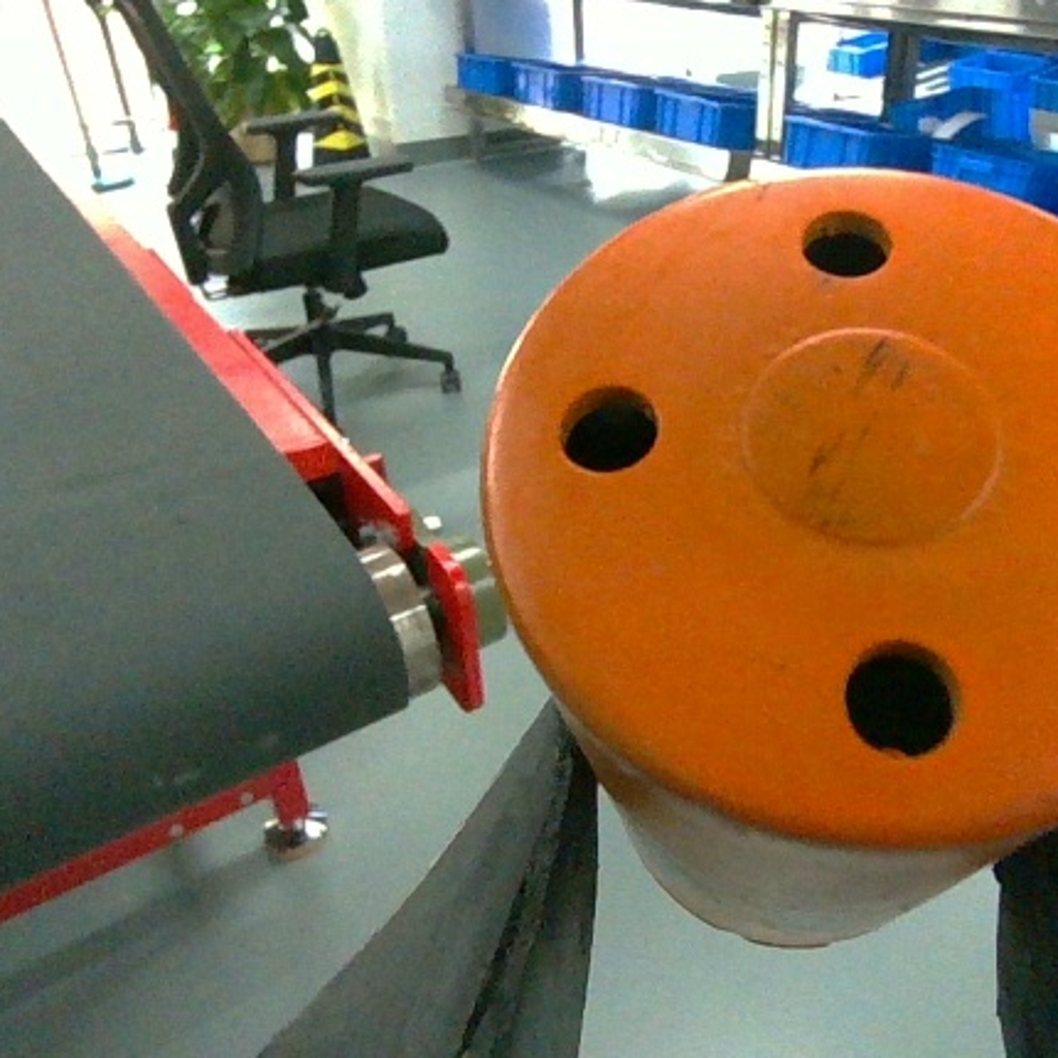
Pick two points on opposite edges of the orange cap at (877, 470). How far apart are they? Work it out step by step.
Real size: about 4.5 cm
Edges: (877, 173), (877, 847)
Size in pixels = 847 - 173 = 674 px
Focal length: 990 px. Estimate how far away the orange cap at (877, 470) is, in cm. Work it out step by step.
Distance = focal length * real size / size in pixels = 990 * 4.5 / 674 = 6.6 cm
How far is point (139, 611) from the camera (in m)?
0.454
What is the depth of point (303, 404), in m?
0.646
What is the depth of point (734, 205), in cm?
6.9
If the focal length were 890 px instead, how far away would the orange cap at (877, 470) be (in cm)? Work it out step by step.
Distance = focal length * real size / size in pixels = 890 * 4.5 / 674 = 5.9 cm
